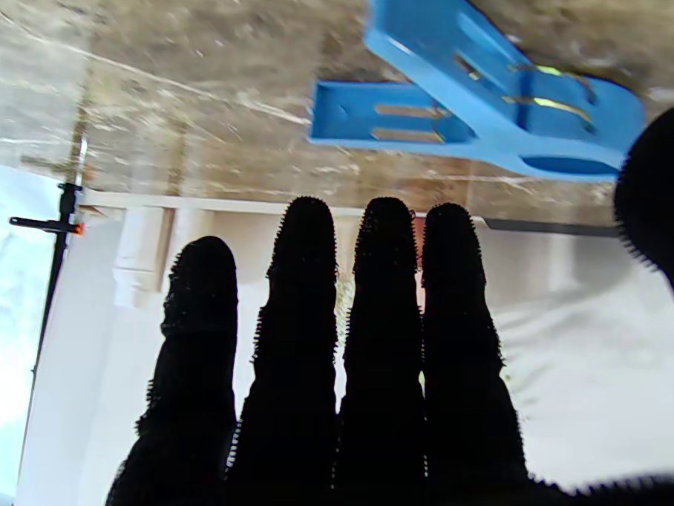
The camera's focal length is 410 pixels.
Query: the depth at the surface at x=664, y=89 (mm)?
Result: Roughly 150 mm.
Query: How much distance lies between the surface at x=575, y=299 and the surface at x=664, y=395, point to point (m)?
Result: Roughly 0.16 m.
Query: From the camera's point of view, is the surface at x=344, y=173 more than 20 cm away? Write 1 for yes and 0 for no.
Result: 1
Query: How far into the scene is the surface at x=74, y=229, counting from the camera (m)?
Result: Roughly 0.83 m.
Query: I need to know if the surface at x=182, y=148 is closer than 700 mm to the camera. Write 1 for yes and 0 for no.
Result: 1
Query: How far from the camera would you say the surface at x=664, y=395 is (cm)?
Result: Roughly 48 cm.
